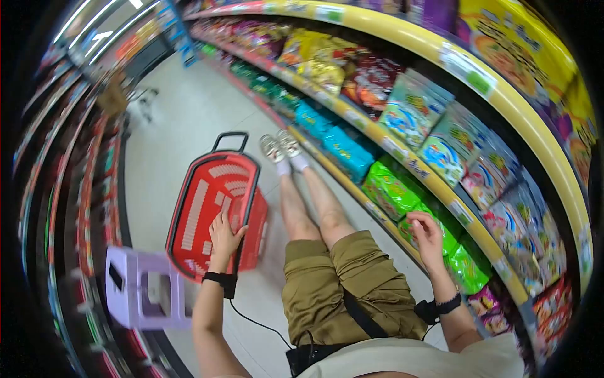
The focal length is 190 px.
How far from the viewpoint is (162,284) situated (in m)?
0.786

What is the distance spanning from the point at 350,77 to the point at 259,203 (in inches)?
23.00

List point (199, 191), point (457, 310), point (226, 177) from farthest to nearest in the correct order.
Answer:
point (226, 177) > point (199, 191) > point (457, 310)

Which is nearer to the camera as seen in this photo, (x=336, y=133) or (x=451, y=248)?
(x=451, y=248)

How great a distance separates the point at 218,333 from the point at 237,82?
4.269ft

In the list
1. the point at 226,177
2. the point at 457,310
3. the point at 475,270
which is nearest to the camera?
the point at 457,310

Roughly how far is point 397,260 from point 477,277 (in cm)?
38.1

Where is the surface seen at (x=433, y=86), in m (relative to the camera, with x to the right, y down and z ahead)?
(0.293, -0.241, 0.339)

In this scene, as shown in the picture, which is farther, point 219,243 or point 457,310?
point 219,243

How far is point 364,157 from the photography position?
2.069 ft

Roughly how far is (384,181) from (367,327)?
42.2 cm

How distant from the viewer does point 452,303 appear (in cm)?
26.3

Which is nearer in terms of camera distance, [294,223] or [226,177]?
[294,223]

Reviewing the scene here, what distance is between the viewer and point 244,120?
3.781 feet

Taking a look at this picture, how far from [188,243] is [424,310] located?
0.794m

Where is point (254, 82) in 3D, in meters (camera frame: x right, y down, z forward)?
(-0.288, -0.566, 0.894)

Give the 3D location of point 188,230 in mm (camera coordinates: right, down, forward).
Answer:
(-470, 163, 641)

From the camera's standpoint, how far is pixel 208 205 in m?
0.756

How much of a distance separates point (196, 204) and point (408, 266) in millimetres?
932

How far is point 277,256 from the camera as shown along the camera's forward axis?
890mm

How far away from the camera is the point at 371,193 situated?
0.664 metres

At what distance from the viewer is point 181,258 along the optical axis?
0.565 m

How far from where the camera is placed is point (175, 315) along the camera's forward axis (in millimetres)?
592
